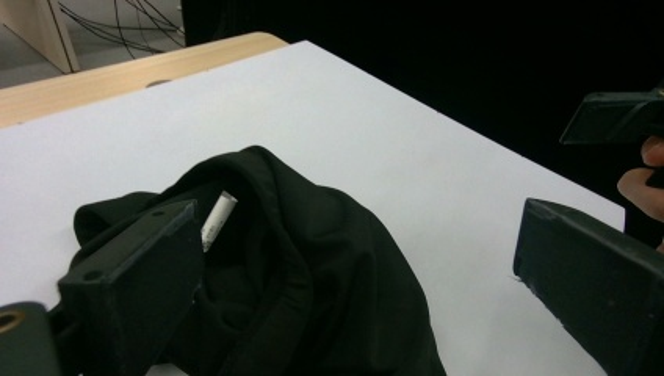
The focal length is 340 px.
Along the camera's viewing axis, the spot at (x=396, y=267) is 0.179 m out.
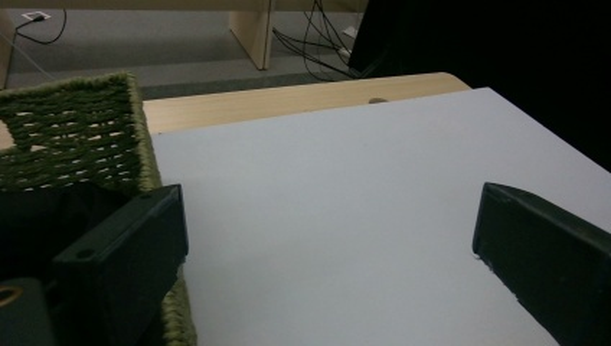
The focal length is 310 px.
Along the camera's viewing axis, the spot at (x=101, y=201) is 0.200 m out.
